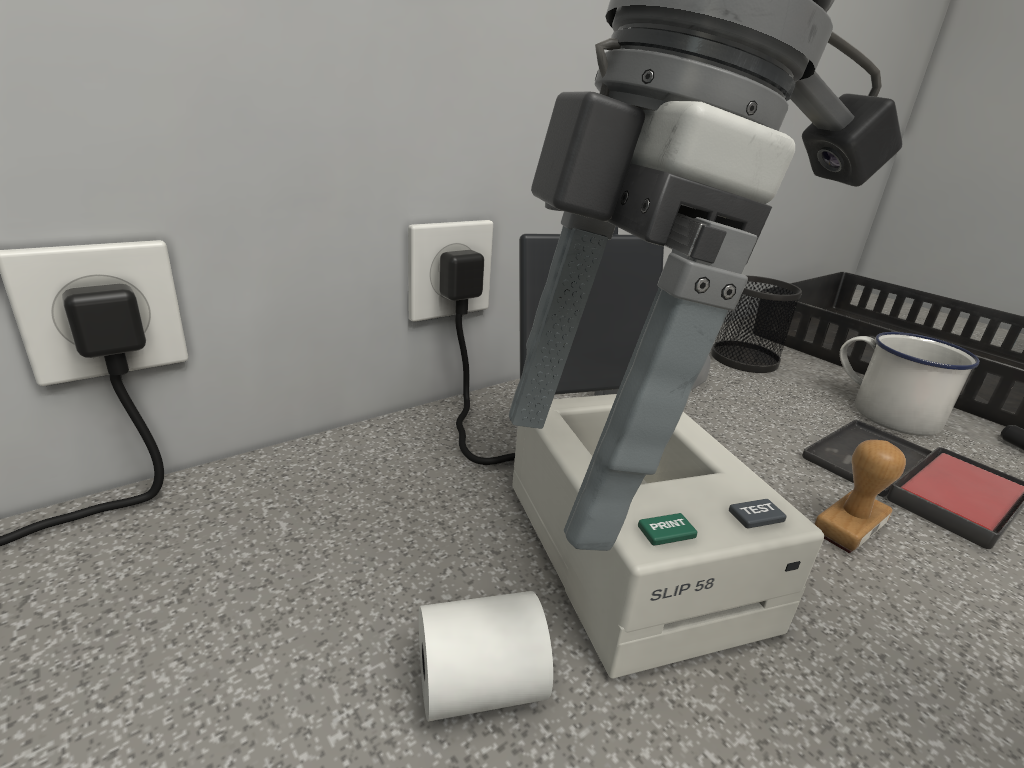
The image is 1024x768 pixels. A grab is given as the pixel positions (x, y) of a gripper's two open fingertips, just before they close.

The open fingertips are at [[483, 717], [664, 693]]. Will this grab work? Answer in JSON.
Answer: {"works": false, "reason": "finger_hits_object"}

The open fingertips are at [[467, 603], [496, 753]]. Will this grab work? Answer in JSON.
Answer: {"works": true}

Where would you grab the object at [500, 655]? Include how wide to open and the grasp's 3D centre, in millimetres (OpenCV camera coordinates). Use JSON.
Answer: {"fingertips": [[391, 689], [574, 671]], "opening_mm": 88, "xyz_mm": [-13, 141, 269]}

